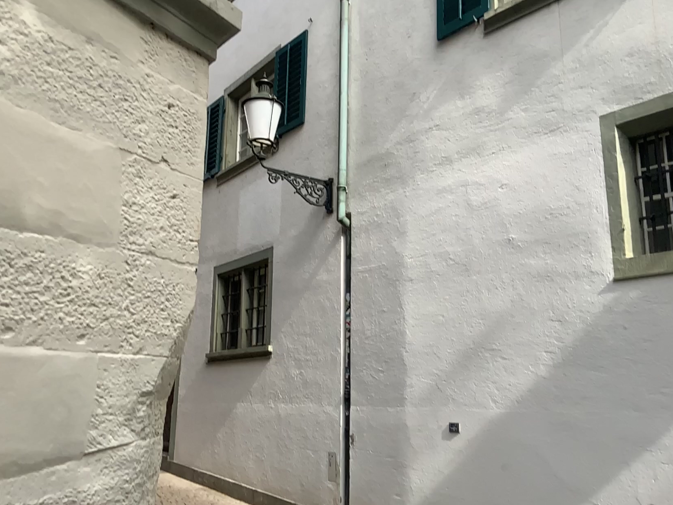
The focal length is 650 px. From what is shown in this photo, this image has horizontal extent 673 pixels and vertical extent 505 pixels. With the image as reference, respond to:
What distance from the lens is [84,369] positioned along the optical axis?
1.70 meters

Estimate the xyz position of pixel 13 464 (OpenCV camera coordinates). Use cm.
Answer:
(-76, 50, 153)

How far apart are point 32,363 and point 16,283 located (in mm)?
197

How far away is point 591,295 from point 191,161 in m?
3.65

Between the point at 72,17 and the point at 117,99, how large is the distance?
0.25 m

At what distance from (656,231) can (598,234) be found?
0.40 metres

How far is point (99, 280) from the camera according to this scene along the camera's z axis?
1.77 meters

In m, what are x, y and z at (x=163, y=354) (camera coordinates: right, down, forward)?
(-0.51, 0.30, 1.92)

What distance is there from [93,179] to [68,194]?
0.09 meters

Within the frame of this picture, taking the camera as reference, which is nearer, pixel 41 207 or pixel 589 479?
pixel 41 207

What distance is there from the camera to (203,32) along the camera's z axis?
2.20 metres

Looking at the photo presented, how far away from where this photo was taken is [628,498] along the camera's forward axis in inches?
176

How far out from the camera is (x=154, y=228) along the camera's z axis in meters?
1.95

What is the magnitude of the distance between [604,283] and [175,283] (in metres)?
3.71

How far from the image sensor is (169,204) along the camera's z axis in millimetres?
2020

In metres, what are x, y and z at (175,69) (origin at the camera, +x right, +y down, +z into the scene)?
(-0.52, -0.60, 2.10)

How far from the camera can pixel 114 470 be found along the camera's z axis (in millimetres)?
1763

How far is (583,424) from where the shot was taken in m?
4.78

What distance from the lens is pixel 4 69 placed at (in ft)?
5.23
